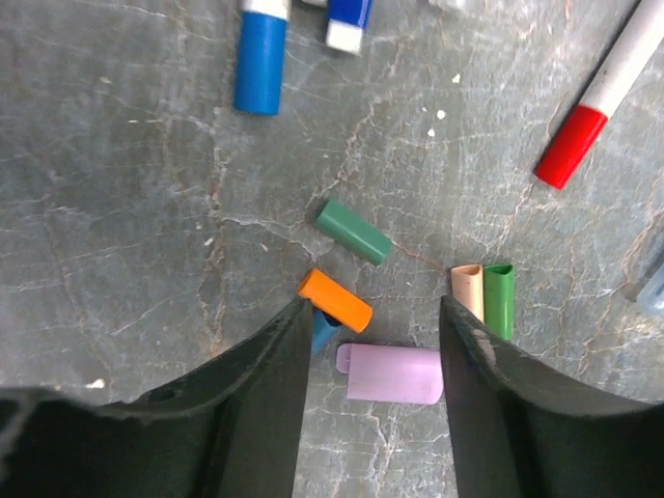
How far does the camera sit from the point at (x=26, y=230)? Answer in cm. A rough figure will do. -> 19 centimeters.
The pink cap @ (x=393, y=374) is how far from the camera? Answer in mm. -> 178 millimeters.
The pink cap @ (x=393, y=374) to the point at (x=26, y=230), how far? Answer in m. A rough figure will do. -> 0.15 meters.
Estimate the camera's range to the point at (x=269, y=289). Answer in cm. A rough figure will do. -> 19 centimeters.
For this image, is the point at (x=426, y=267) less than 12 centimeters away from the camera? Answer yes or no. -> No.
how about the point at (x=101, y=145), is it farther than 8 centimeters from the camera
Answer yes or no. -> Yes.
